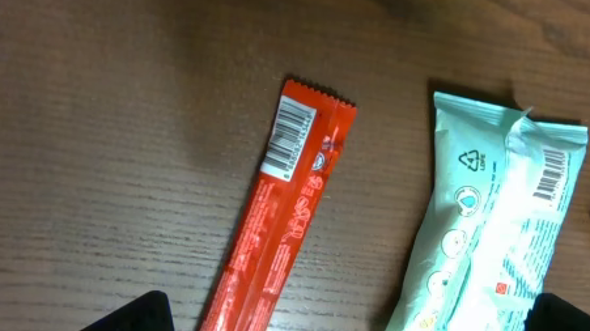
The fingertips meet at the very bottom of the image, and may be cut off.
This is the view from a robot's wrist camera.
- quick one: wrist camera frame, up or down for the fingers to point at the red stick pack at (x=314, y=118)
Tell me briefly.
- Up, toward the red stick pack at (x=314, y=118).
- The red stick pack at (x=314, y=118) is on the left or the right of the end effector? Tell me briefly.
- Left, as far as I can tell.
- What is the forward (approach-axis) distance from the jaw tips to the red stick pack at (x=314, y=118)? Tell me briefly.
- 10.1 cm from the fingertips.
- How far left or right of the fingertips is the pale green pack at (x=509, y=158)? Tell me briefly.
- Best guess: 7.2 cm to the right.
